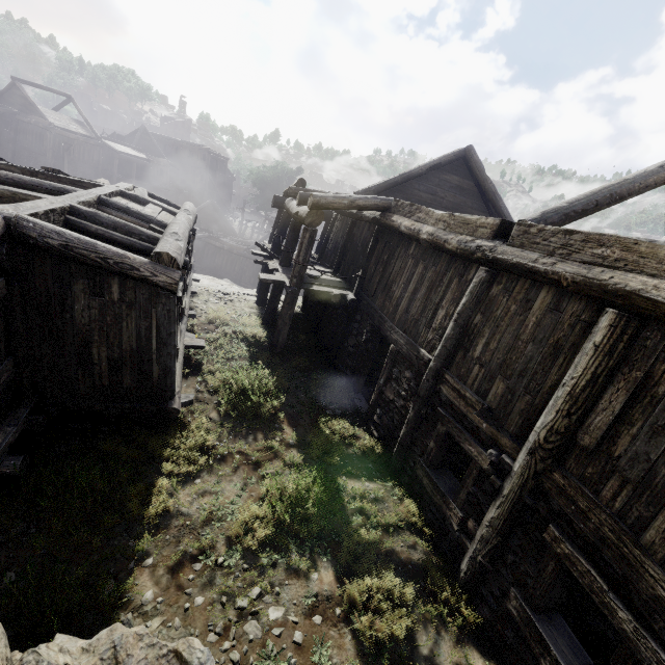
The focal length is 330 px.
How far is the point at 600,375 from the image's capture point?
4.02 m

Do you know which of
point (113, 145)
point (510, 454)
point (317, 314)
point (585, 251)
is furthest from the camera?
point (113, 145)

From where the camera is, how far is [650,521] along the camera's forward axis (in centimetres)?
342

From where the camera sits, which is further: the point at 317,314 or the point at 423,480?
the point at 317,314

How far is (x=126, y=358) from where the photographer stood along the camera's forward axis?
6.02 m

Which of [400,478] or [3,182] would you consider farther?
[3,182]

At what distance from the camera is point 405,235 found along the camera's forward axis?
873 centimetres

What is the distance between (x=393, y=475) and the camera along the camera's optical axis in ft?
23.9

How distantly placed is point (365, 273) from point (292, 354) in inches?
145

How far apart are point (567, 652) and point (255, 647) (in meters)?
3.76

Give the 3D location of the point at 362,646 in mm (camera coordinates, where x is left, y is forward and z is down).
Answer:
(-381, 4281, 4047)

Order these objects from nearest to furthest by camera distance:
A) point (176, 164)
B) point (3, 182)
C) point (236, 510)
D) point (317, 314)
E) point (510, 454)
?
point (510, 454)
point (236, 510)
point (3, 182)
point (317, 314)
point (176, 164)

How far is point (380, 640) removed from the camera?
434 cm

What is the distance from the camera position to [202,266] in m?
33.0

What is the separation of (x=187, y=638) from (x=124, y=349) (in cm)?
439

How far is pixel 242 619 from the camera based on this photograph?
166 inches

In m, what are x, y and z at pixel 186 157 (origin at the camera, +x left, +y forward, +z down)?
(21.40, 48.75, -25.67)

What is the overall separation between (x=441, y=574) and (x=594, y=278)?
4891 millimetres

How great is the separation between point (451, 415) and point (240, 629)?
448 cm

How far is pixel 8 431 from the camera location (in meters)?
5.01

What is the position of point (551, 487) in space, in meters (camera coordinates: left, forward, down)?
(-2.86, 4.35, 2.03)

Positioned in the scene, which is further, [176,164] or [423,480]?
[176,164]

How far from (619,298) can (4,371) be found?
8.39 meters
